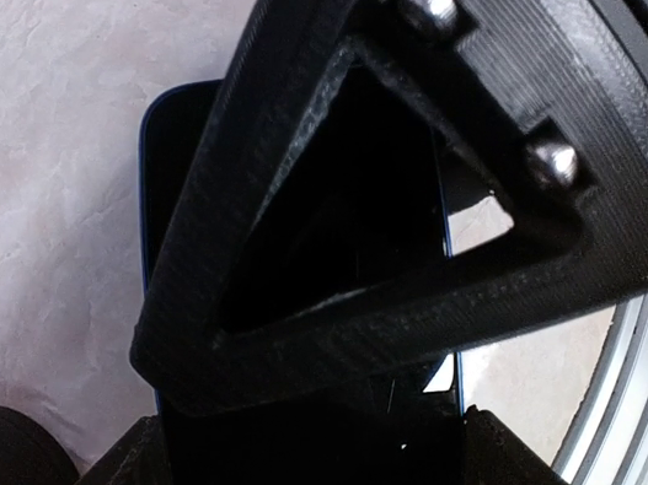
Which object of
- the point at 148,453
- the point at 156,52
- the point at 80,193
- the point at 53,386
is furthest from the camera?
the point at 156,52

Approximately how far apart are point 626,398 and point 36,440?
12.44 inches

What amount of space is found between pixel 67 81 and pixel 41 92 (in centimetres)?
2.0

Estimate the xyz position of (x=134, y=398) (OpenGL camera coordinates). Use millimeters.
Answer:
(-91, -76, -188)

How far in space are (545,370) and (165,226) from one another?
19.9 cm

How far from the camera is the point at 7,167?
8.55 inches

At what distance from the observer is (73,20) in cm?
25.2

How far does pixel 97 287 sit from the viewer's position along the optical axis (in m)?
0.201

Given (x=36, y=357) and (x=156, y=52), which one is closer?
(x=36, y=357)

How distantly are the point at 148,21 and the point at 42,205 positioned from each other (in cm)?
14.2

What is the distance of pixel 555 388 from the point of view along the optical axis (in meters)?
0.199

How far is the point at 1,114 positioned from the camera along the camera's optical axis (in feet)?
0.746

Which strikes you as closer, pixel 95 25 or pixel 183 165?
pixel 183 165

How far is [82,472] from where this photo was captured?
174mm

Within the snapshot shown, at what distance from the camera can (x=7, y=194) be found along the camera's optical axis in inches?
8.36

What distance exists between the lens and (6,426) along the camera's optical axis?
0.165 meters

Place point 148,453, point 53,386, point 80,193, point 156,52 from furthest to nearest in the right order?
point 156,52 > point 80,193 > point 53,386 > point 148,453

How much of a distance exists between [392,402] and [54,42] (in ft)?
1.027

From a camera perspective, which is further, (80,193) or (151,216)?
(80,193)

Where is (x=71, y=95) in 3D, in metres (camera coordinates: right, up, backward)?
(-0.160, 0.093, -0.233)

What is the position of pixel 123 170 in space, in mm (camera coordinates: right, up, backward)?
(-111, 40, -221)

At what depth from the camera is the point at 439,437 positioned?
9.4cm

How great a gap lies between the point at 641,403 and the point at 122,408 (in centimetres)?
28.4
